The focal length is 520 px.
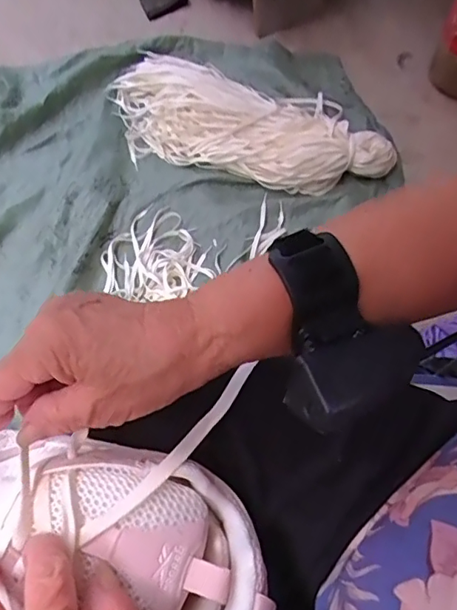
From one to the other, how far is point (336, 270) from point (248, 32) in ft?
3.620

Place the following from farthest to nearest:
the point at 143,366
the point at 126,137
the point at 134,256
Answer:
the point at 126,137
the point at 134,256
the point at 143,366

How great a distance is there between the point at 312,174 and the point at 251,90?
0.253 m

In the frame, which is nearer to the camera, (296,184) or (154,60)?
(296,184)

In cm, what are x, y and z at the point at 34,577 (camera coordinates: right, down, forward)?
(-8.3, 11.7, 22.5)

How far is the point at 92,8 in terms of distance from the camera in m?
1.165

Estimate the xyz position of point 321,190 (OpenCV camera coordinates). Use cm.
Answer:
(17.2, -21.2, 96.6)

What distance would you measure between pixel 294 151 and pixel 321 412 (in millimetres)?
796

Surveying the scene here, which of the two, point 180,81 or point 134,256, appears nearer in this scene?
point 134,256

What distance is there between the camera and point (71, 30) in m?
1.165

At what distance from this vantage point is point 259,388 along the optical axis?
1.084ft

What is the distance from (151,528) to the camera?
27.2 cm

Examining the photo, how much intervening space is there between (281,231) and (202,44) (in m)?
0.466

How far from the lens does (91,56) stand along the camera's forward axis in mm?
1068

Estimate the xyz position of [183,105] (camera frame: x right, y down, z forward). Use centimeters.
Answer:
(-8.4, -37.6, 98.7)

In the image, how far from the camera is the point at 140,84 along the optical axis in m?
1.045

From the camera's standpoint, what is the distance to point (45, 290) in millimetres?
859

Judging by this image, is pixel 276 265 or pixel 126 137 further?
pixel 126 137

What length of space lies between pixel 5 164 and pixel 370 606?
3.138 ft

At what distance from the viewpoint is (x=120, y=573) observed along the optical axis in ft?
0.854

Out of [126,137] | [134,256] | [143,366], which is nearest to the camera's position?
[143,366]

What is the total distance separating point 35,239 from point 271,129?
473 mm

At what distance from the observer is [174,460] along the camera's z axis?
11.03 inches
